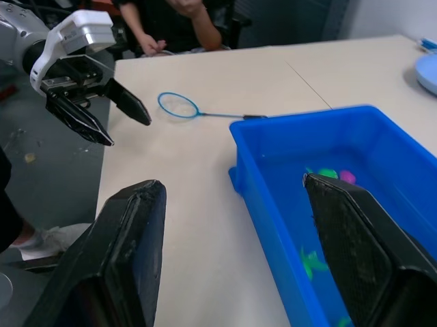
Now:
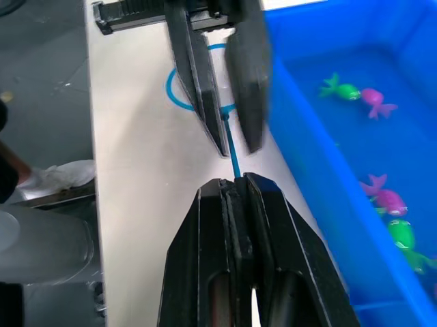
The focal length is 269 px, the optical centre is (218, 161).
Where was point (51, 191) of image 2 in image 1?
[49, 253]
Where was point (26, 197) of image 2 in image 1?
[22, 258]
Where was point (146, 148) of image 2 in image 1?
hidden
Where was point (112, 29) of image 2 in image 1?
moved
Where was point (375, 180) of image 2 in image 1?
hidden
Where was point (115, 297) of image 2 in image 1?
out of view
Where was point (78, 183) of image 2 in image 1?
hidden
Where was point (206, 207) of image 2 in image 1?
on the gripper
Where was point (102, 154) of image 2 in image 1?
hidden
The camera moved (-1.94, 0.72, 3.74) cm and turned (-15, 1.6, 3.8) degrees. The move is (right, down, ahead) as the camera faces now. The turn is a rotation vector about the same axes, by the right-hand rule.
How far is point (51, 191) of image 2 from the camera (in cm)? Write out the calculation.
Match in image 1: (49, 253)
Lens distortion: small
Corrected for the turn = (49, 253) rotated by (15, -1.6, -3.8) degrees = (52, 191)
Parallax in x = 52 - 51 = 1 px, too small to triangulate
Depth ~ 88.1 cm
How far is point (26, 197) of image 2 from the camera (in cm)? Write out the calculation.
Match in image 1: (22, 258)
Lens distortion: small
Corrected for the turn = (22, 258) rotated by (15, -1.6, -3.8) degrees = (27, 197)
Parallax in x = 27 - 26 = 1 px, too small to triangulate
Depth ~ 86.8 cm
